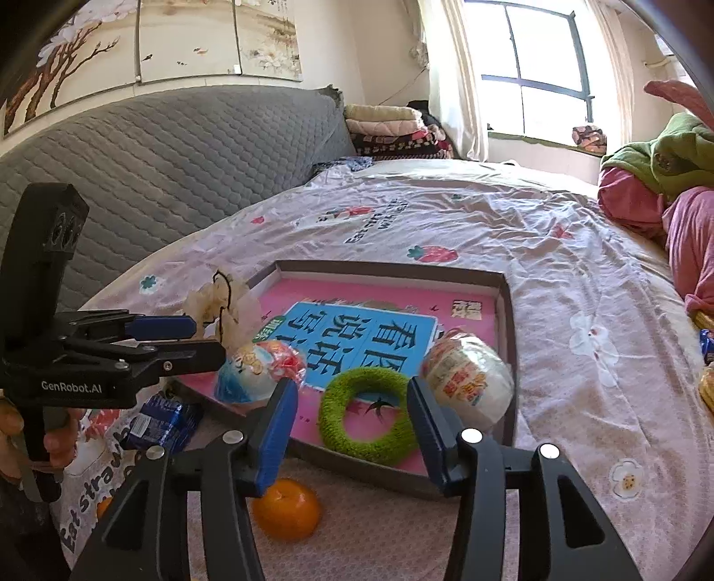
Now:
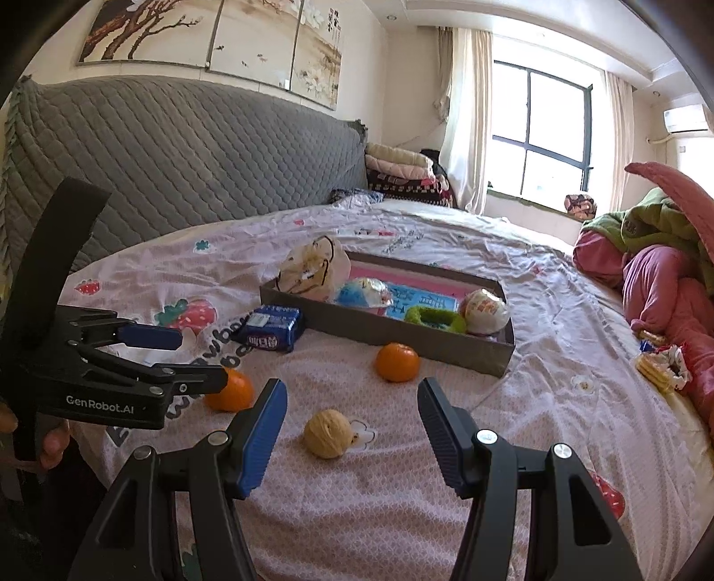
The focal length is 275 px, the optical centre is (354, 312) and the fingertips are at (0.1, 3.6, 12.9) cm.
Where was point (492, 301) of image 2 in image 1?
[475, 372]
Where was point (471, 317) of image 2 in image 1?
[439, 397]
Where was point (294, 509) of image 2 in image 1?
out of view
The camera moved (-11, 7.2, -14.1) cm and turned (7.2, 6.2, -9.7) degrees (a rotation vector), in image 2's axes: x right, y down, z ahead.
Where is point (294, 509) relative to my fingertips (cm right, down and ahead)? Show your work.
In image 1: out of view, so can't triangulate
Depth by eye: about 12.3 cm
Right of the camera: about -3.4 cm
Down from the camera: about 11.1 cm
Offset = (right, down, depth) - fingertips = (-3.4, 11.1, 12.3) - (0.1, 3.6, 12.9) = (-3.5, 7.5, -0.6) cm
Between the fingers? no
